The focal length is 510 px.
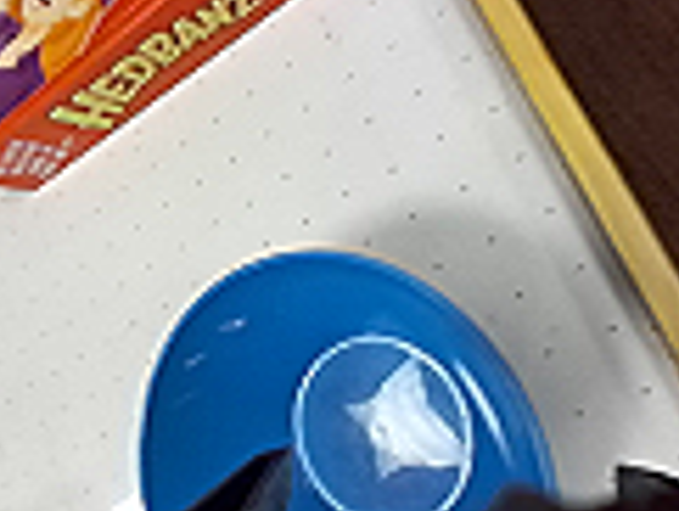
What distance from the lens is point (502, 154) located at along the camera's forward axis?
8.26 inches

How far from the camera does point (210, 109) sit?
28.4 cm

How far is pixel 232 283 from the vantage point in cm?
20.1

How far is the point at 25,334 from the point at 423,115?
301mm

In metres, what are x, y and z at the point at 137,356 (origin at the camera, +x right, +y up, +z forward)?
(-0.117, -0.059, 0.305)

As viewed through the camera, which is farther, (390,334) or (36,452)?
(36,452)

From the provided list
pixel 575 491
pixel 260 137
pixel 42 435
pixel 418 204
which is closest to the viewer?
pixel 575 491

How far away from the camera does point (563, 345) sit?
19.5cm

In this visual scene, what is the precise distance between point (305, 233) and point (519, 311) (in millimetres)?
108

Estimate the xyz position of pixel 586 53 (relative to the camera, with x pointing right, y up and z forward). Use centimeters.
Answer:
(43.0, 35.3, 85.3)

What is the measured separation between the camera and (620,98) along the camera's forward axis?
829mm

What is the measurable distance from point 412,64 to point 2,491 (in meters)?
0.382

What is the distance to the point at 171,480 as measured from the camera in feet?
0.715

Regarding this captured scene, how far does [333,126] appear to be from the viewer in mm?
248

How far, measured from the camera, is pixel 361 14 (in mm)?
243

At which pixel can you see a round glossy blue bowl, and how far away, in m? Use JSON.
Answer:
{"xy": [339, 395], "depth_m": 0.235}

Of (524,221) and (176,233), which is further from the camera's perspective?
(176,233)

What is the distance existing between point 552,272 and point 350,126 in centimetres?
11.5
